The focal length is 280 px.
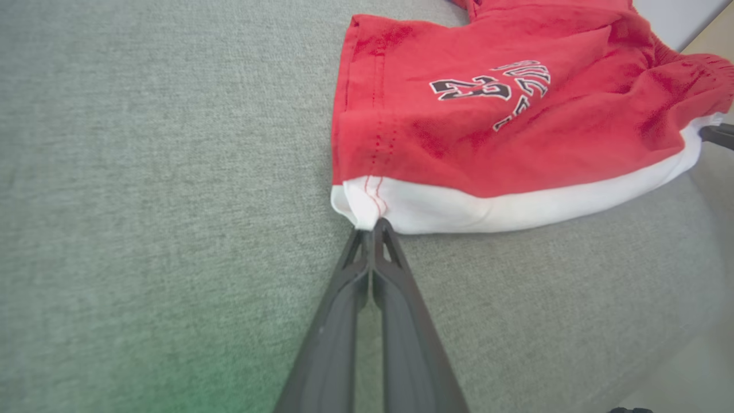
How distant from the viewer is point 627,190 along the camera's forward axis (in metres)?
0.159

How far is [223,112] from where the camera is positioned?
115 mm

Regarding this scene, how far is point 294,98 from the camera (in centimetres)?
12.9

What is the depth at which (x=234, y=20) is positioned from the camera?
0.147 meters

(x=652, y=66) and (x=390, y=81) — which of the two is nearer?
(x=390, y=81)

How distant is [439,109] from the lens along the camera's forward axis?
0.114 meters

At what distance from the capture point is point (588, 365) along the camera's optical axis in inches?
4.54

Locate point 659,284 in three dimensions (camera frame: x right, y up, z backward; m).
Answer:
(0.165, -0.037, -0.146)

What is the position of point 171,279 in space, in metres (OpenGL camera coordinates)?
(-0.062, -0.019, -0.086)

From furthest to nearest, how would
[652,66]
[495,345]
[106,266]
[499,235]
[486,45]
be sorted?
1. [652,66]
2. [486,45]
3. [499,235]
4. [495,345]
5. [106,266]

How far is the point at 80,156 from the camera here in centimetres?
9.3

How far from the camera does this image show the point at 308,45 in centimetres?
15.1

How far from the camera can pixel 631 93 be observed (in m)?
0.181

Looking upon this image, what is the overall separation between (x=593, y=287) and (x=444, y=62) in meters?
0.144

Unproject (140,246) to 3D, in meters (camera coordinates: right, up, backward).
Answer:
(-0.073, -0.009, -0.087)

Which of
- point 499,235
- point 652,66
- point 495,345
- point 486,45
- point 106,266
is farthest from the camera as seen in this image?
point 652,66

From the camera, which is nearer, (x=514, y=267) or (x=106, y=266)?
(x=106, y=266)

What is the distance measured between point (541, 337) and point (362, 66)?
156mm

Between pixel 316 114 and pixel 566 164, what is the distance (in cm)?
13.7

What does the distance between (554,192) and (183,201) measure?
169 millimetres

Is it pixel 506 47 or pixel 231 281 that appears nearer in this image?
pixel 231 281

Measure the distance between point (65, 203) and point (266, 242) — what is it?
0.217ft

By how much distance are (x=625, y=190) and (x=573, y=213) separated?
0.159 feet
